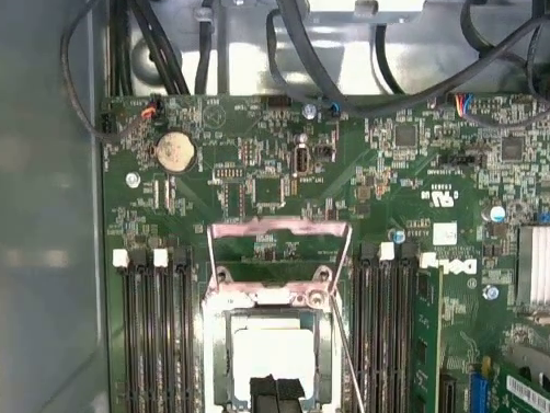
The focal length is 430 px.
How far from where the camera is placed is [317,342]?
0.775ft

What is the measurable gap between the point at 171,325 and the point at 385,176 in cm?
14.3

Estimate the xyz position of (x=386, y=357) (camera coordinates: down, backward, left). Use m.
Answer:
(0.085, -0.241, -0.062)

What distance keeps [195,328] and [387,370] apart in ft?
0.361

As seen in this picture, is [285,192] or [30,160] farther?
[285,192]

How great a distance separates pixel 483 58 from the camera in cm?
22.6

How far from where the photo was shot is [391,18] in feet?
0.532

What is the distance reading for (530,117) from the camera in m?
0.244

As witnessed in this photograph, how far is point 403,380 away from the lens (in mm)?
242

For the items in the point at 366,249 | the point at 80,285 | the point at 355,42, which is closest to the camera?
the point at 80,285

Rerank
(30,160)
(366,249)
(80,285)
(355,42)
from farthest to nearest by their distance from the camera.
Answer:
(355,42) → (366,249) → (80,285) → (30,160)

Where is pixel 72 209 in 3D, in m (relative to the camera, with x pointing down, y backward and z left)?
(0.002, -0.198, 0.095)

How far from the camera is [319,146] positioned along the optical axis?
238 mm

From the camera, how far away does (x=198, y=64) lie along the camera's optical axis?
0.249m

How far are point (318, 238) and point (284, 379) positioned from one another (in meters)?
0.097

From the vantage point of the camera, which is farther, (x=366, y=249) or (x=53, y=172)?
(x=366, y=249)

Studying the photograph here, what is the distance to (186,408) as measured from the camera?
235 millimetres

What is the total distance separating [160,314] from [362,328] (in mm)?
111

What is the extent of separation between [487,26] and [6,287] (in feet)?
0.902

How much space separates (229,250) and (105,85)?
0.377 ft

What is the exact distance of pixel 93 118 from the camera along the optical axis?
8.77 inches

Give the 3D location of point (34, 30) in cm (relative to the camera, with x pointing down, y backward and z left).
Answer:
(-6.9, -16.6, 9.4)

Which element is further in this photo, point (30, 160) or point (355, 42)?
point (355, 42)
